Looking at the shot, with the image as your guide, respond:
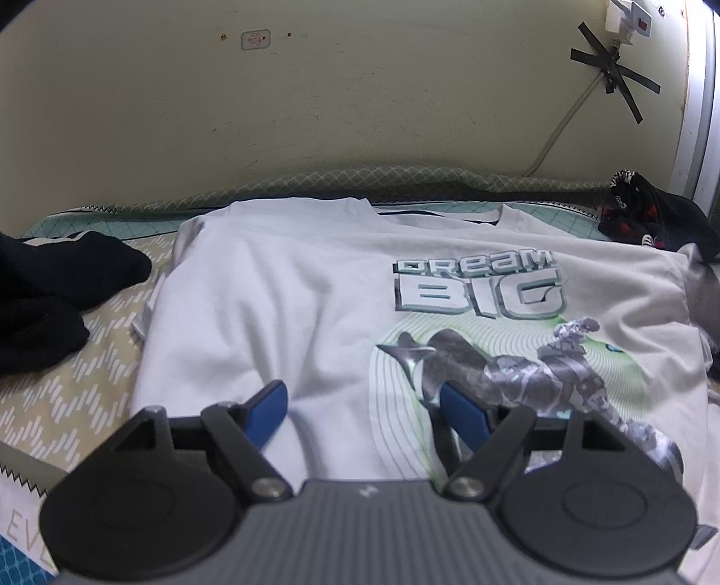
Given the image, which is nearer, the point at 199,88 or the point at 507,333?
the point at 507,333

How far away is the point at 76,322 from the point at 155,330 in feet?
0.40

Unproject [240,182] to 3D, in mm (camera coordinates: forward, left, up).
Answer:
(357, 148, 150)

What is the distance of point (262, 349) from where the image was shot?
15.8 cm

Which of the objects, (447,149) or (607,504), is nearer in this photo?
(607,504)

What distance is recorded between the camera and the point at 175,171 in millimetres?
330

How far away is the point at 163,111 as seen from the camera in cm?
28.4

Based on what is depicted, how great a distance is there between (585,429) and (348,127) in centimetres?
36.7

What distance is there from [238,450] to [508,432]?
7.0cm

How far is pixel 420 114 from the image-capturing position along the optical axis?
343 mm

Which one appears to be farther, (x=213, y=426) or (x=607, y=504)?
(x=213, y=426)

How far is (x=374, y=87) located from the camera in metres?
0.32

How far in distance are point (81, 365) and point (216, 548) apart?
209 millimetres

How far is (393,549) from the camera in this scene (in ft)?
0.15

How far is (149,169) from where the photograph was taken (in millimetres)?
320

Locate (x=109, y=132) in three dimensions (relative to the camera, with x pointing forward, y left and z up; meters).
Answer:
(0.276, 0.312, 0.216)

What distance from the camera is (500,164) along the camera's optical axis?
1.284 feet
